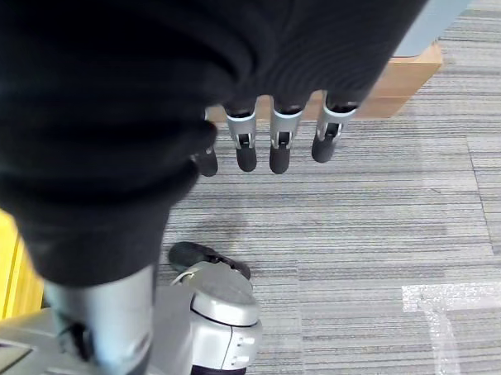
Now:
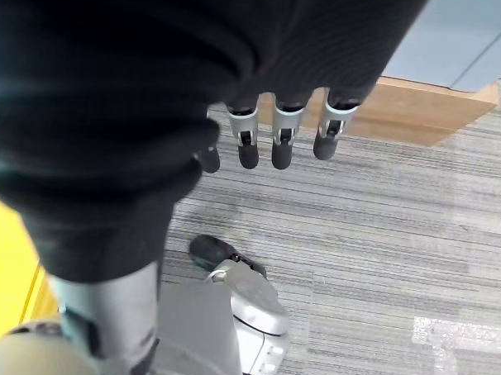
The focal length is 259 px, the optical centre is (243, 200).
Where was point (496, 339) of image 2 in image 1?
[485, 294]
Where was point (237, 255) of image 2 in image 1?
[217, 257]
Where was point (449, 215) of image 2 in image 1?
[419, 180]
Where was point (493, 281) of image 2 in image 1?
[473, 237]
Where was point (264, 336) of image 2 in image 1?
[232, 329]
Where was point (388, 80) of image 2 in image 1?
hidden
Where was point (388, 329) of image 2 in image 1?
[378, 302]
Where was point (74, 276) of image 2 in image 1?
on the gripper
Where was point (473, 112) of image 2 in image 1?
[422, 76]
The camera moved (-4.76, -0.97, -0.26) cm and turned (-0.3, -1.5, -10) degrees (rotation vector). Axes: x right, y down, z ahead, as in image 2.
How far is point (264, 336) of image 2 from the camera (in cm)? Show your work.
Same point in image 1: (232, 329)
Lens distortion: small
With the camera's turn undone = (232, 329) rotated by (0.3, 1.5, 10) degrees = (217, 324)
Parallax in x = 217 - 264 = -47 px
Pixels from centre = 217 - 243 = -26 px
Depth = (focal length * move right - pixels from centre * move ahead) / parallax = (259 * (-4.76) - (-26) * (-0.26)) / (-47) = (-1232.84 - 6.76) / (-47) = -1239.6 / (-47) = 26.4 cm
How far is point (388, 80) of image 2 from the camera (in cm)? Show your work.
Same point in image 1: hidden, so can't triangulate
Depth by eye ≈ 51.3 cm
